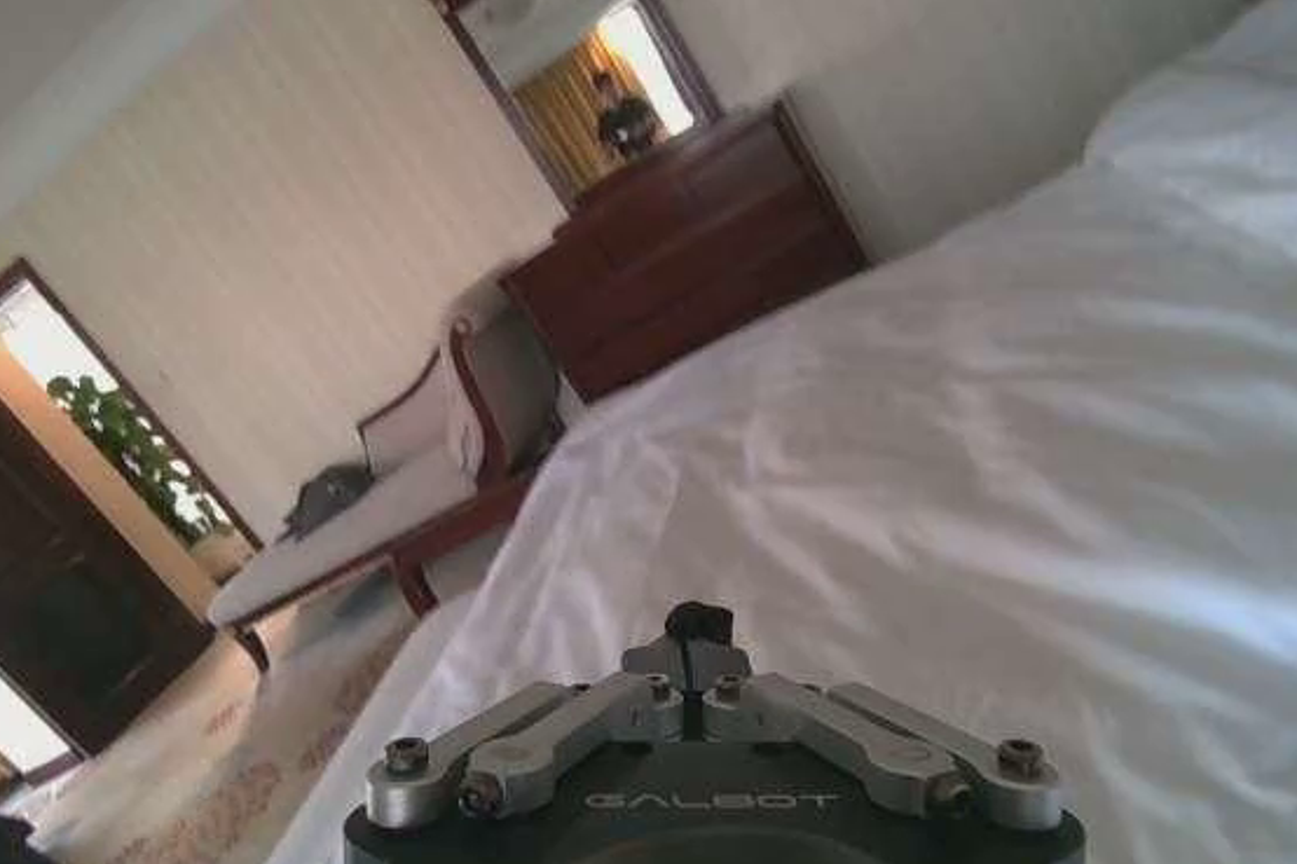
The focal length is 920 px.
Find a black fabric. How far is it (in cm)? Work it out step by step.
Pixel: (335, 485)
Edges: (285, 522), (365, 469)
Size in pixels = √((365 − 285)² + (522 − 469)²) = 96 px
Physical size ≈ 44.4 cm
Distance from the camera = focal length × physical size / size in pixels = 920 × 44.4 / 96 = 425.5 cm
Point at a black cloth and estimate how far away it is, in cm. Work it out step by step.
Pixel: (628, 127)
Edges: (610, 146), (650, 106)
Size in pixels = √((650 − 610)² + (146 − 106)²) = 57 px
Physical size ≈ 20.6 cm
Distance from the camera = focal length × physical size / size in pixels = 920 × 20.6 / 57 = 332.5 cm
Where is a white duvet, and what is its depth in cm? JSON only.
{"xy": [1050, 481], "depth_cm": 74.0}
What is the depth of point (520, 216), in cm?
367.6
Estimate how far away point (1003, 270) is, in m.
1.242
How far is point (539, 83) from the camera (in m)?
3.418
